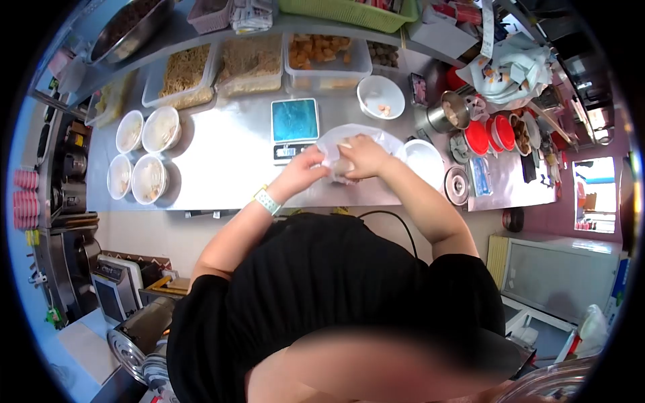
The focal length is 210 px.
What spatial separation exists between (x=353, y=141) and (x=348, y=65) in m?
0.367

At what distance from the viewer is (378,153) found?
0.450m

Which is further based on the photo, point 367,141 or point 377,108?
point 377,108

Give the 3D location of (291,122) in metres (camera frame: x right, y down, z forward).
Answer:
(-0.088, -0.242, 0.582)

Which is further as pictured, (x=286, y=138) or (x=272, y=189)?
(x=286, y=138)

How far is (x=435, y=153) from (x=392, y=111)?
0.208 meters

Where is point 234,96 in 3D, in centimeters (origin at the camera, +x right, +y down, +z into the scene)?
(-29.1, -35.9, 58.2)

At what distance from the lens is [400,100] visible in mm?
613

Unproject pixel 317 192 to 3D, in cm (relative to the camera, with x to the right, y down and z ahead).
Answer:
(-1.1, -3.5, 64.2)

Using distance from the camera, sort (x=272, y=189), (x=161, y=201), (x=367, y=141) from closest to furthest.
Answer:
(x=272, y=189) < (x=367, y=141) < (x=161, y=201)

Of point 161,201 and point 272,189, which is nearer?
point 272,189

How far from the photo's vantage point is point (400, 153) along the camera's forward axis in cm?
46.4

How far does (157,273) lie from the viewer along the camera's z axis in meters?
1.181

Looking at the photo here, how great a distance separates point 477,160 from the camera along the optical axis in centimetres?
68.5

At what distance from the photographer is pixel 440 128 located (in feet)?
2.348

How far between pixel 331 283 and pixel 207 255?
0.825 feet

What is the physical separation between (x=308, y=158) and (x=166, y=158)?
0.561 meters

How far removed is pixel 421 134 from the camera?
26.07 inches

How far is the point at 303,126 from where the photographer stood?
1.938 feet

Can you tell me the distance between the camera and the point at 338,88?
631 mm

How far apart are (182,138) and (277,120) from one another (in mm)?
361

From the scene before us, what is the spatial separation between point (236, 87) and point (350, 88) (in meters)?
0.383

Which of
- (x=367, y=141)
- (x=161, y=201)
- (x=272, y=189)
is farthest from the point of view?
(x=161, y=201)
